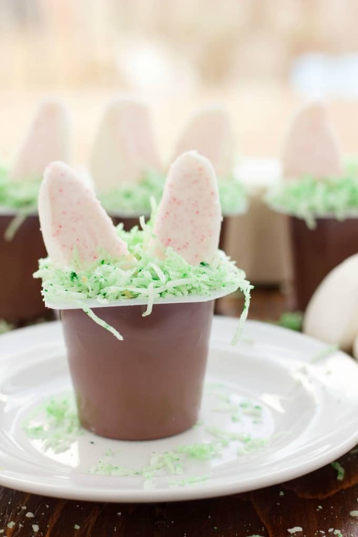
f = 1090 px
Input: The pudding cup at pixel (139, 367) width in centimeters? Answer in JSON.
Output: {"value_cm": 6}
